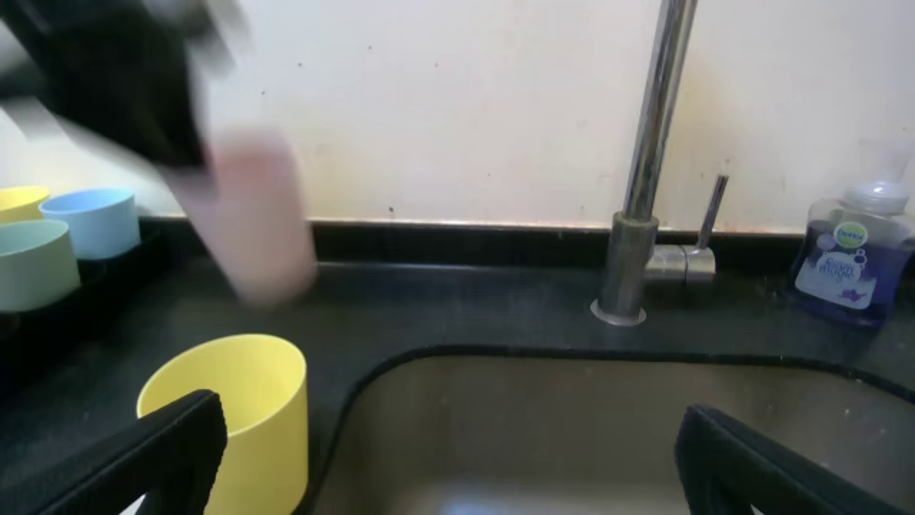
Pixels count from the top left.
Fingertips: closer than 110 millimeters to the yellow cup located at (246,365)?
No.
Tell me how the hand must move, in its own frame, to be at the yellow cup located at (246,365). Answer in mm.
left by 117, down by 98, forward by 123
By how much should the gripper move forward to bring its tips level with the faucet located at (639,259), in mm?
271
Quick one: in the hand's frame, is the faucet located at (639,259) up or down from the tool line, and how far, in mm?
down by 108
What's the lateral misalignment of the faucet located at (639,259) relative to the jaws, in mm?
right by 147
